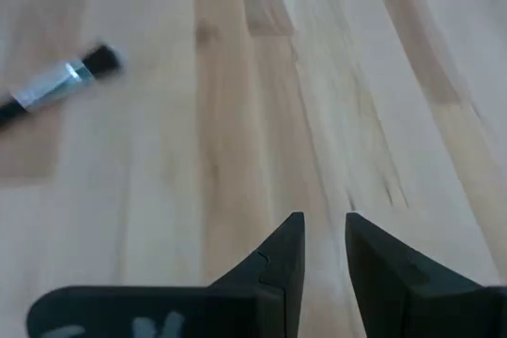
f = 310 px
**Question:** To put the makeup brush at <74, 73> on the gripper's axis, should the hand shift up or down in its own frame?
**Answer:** It's up in the gripper's frame.

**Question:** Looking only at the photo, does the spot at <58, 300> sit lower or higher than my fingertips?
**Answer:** In the photo, the spot at <58, 300> appears lower than the fingertips.

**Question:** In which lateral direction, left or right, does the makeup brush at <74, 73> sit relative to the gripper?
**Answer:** Easy: left.

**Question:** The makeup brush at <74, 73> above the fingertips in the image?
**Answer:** Yes.

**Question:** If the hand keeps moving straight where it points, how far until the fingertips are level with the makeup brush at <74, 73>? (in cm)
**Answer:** Roughly 12.8 cm ahead of the tips.

